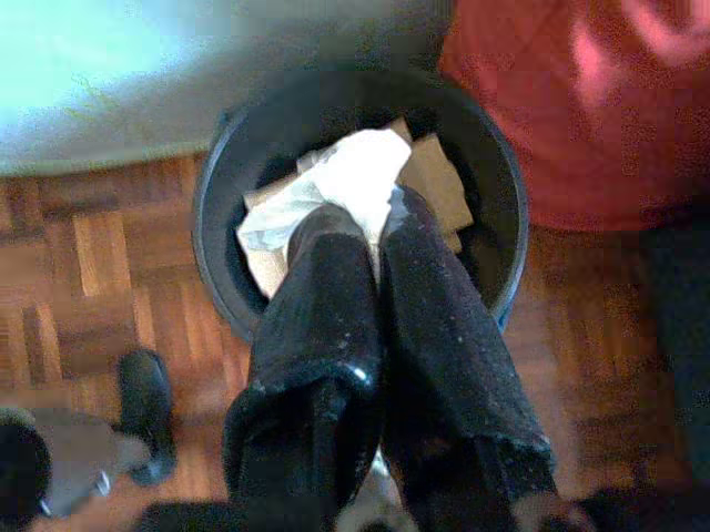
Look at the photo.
**What distance is the spot at <87, 242> from the camera at (cm)? Roughly is fine. Spell it out.**
sixty-eight centimetres

**What's the distance from my viewpoint to the black waste bin at <211, 221> (cm)? Roughly is fine. Spell it out.**
forty-two centimetres

**What is the Euclidean distance between the spot at <657, 116> and the black waste bin at <211, 221> (cm)? Roughly is fine. Spell it out.**
thirty-seven centimetres

**Estimate the real-world distance between the spot at <551, 367> and the spot at <87, 242>. [cm] Roughly is fine. Spell it out.**
seventy-two centimetres

**How far is the spot at <34, 220> from where the picture was taken (cm)? Roughly is fine. Spell it out.**
sixty-eight centimetres

**Which object has the greater depth, the spot at <551, 367> or the spot at <582, 184>?**
the spot at <551, 367>

